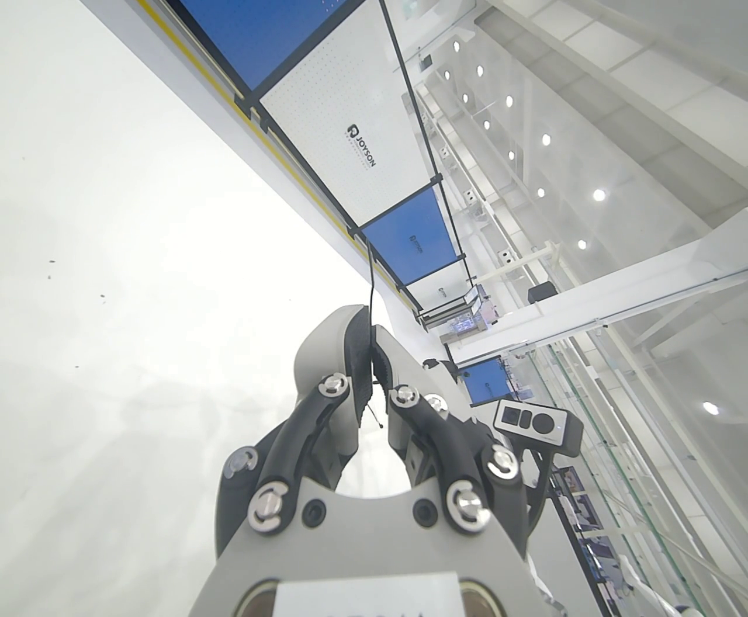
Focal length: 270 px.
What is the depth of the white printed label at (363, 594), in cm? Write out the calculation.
True span ≈ 3.3 cm
Endpoints: (276, 594), (460, 594)
Span in the image = 460 - 276 = 184 px
Depth = focal length · true span / span in the image = 270 · 3.3 / 184 = 4.8 cm
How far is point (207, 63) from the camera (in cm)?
151.9
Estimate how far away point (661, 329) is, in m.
2.981
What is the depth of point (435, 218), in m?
2.622
